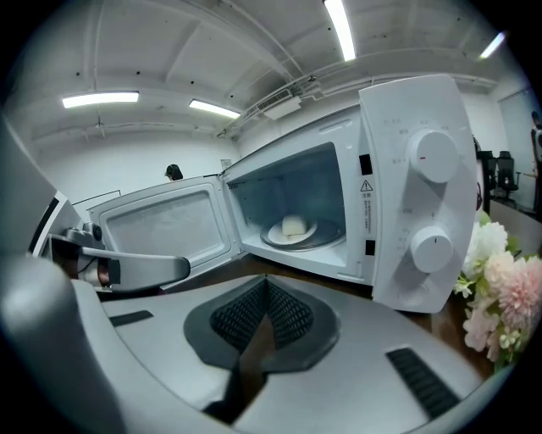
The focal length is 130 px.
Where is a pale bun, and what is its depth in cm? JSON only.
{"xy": [293, 226], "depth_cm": 31.3}
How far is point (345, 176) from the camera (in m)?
0.144
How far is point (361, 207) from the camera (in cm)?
13.9
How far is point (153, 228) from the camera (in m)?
0.244
